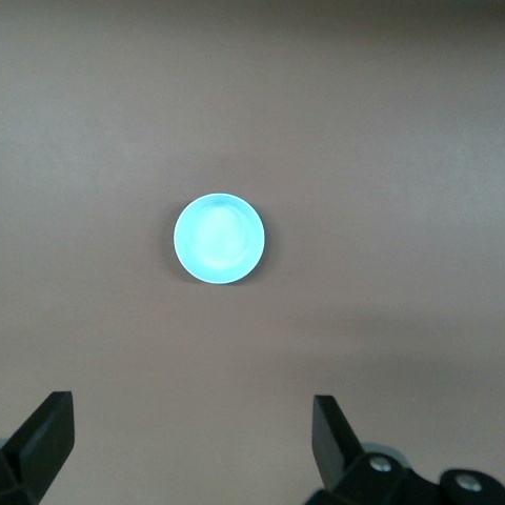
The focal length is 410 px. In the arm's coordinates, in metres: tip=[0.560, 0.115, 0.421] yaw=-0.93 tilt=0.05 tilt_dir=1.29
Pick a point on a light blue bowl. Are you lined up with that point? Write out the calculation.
Light blue bowl: at (219, 234)
Where the gripper would land: (221, 274)
Error right in the picture ≈ -0.003 m
Error up in the picture ≈ 0.056 m
Picture right, in the arm's axes = (cos(yaw), sin(yaw)) = (cos(-0.93), sin(-0.93)) = (0.598, -0.802)
Picture up, in the arm's axes = (-sin(yaw), cos(yaw)) = (0.802, 0.598)
Move = error right · picture right + error up · picture up = -0.003 · (0.598, -0.802) + 0.056 · (0.802, 0.598) = (0.043, 0.036) m
New position = tip + move = (0.560, 0.115) + (0.043, 0.036) = (0.603, 0.151) m
Distance to move = √(0.043² + 0.036²) = 0.056 m
Lined up (within 0.02 m)? 0.056 ≥ 0.02, so no
